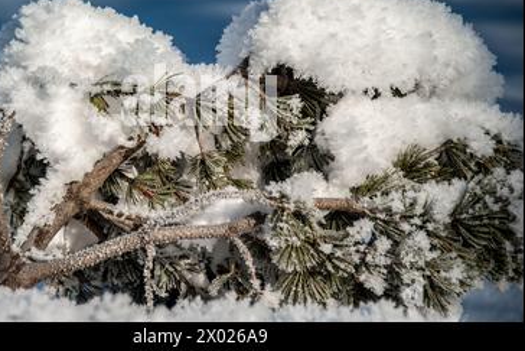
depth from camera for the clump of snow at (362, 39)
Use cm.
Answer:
84.2cm
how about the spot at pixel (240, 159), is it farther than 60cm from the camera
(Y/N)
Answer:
Y
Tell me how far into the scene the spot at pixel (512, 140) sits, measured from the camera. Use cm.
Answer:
84.5cm
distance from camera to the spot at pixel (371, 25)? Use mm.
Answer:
848mm
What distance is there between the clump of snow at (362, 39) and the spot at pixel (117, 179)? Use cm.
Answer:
24.1cm
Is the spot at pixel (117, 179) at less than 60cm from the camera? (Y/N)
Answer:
N
